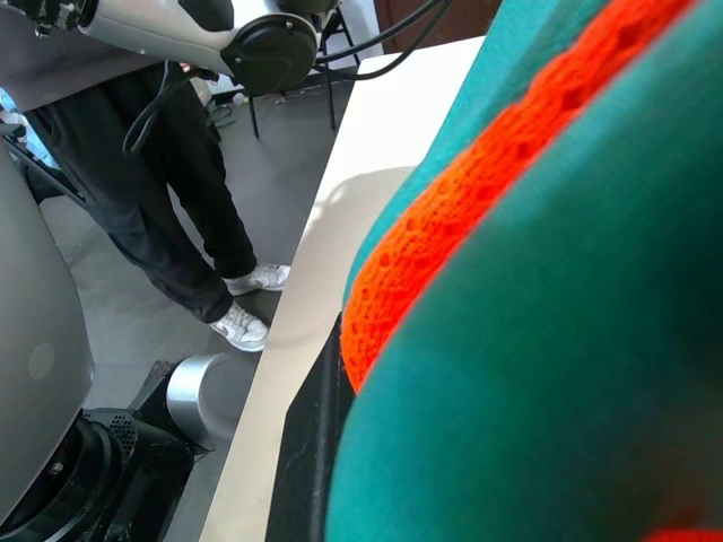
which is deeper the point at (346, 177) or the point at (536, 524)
the point at (346, 177)
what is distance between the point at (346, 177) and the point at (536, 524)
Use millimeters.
389mm
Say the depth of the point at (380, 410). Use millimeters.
61mm
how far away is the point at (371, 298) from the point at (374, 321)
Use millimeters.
3mm
